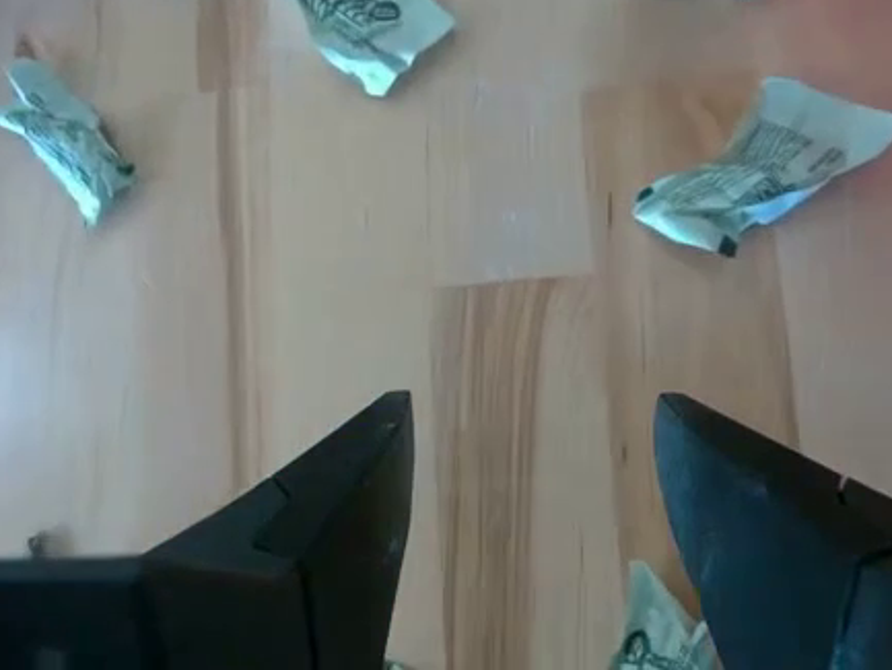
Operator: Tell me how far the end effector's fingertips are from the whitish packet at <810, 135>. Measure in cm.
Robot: 10.1 cm
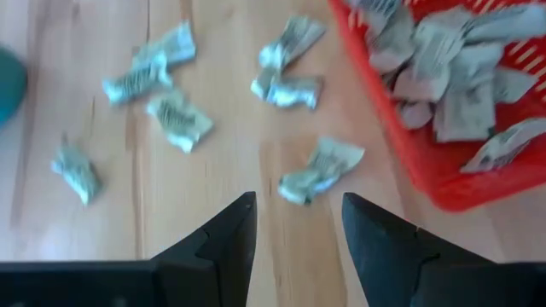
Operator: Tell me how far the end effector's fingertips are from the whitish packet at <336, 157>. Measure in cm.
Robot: 8.1 cm
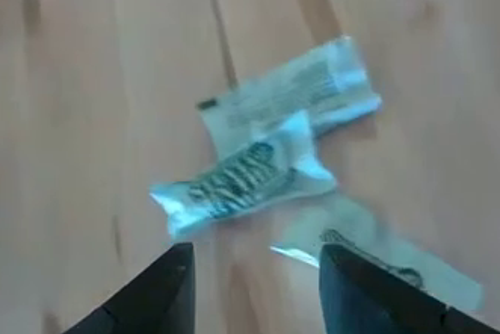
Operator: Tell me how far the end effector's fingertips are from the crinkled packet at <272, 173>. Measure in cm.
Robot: 6.3 cm
